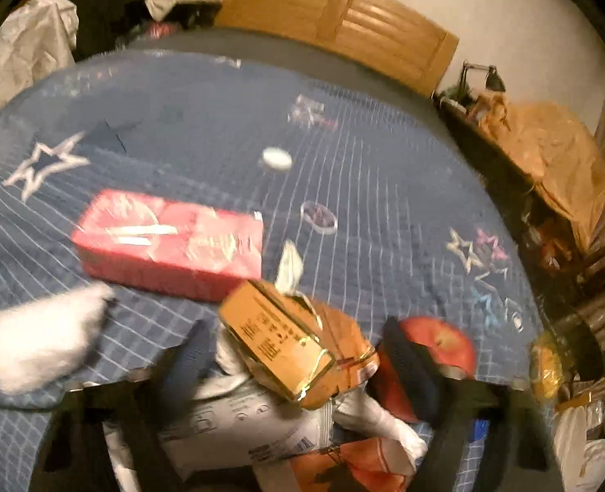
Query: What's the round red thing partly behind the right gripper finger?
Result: Looks like an apple
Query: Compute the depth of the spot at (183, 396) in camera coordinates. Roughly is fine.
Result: about 7 cm
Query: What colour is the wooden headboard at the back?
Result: Light brown
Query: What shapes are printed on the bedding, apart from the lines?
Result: Star outlines
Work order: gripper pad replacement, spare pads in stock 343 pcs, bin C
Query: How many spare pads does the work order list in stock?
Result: The work order lists 343 pcs in stock.
